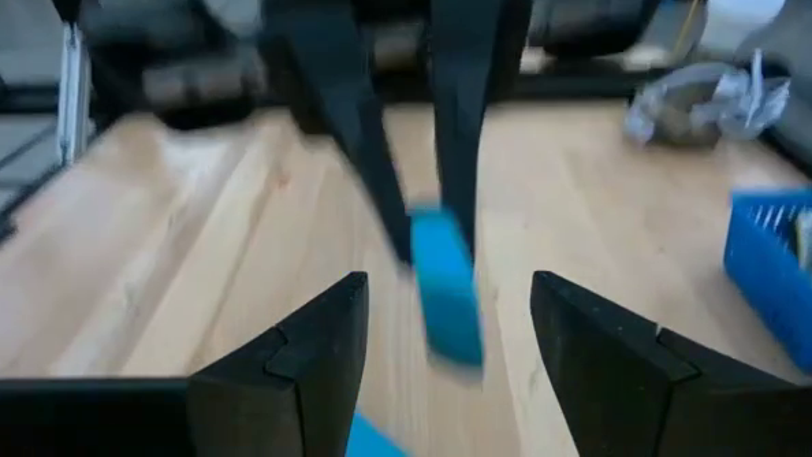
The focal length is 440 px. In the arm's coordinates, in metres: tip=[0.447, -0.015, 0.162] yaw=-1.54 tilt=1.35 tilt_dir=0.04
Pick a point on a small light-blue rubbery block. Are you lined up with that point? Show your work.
Small light-blue rubbery block: pixel (442, 257)
Going straight down, the gripper lands at: (449, 289)
Error right in the picture ≈ -0.003 m
Error up in the picture ≈ -0.009 m, after correcting for the viewing angle (in raw pixels, the point is above the landing spot)
Picture right, in the arm's axes = (cos(yaw), sin(yaw)) = (cos(-1.54), sin(-1.54)) = (0.031, -1.000)
Picture up, in the arm's axes = (-sin(yaw), cos(yaw)) = (1.000, 0.031)
Move = error right × picture right + error up × picture up = -0.003 × (0.031, -1.000) + (-0.009) × (1.000, 0.031) = (-0.009, 0.003) m
New position = tip + move = (0.447, -0.015) + (-0.009, 0.003) = (0.438, -0.012) m
Length of the move = √((-0.009)² + 0.003²) = 0.009 m
Lined up (within 0.02 m)? 0.009 < 0.02, so yes
